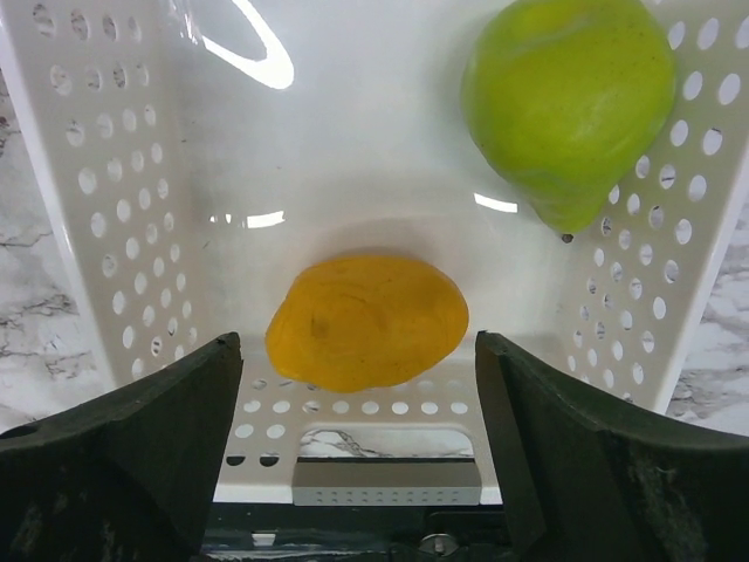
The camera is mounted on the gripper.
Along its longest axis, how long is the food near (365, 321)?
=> 8.7 cm
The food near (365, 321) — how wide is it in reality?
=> 6.1 cm
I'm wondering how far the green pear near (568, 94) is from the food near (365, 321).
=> 11.0 cm
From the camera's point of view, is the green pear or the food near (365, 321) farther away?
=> the food
